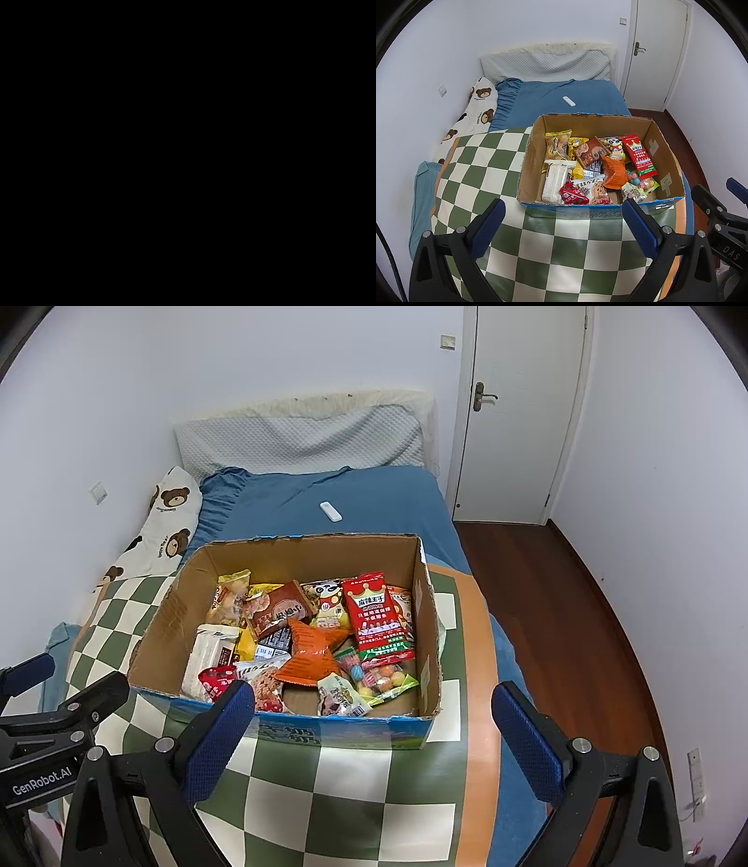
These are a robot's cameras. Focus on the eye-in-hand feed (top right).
dist the brown biscuit pack at (591, 153) to the orange star-shaped bag at (614, 173) (cm) = 7.9
dist the green-and-white checkered blanket at (474, 176) to the open cardboard box at (664, 148) (cm) = 55.0
dist the white wrapped bar at (556, 181) to the small white remote at (569, 100) (cm) = 104.4
